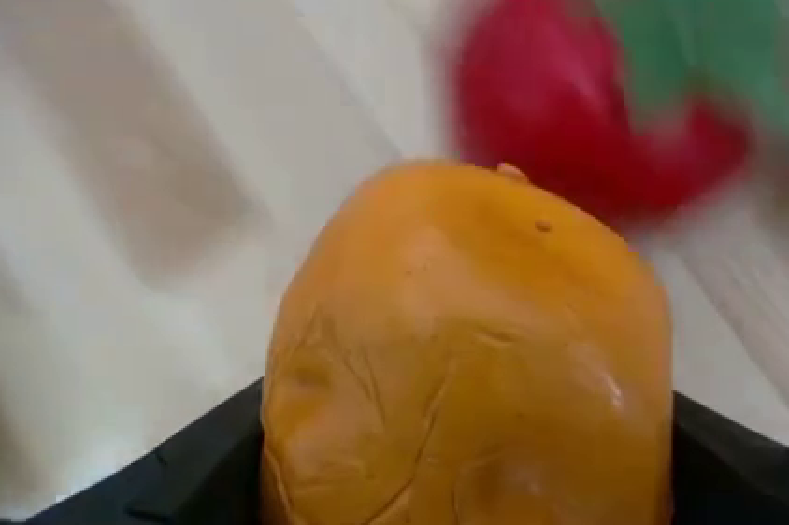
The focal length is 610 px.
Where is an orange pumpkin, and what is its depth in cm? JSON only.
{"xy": [466, 415], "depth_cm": 7.4}
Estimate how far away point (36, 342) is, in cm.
21.2
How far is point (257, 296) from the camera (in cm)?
18.9
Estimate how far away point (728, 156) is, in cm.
10.3
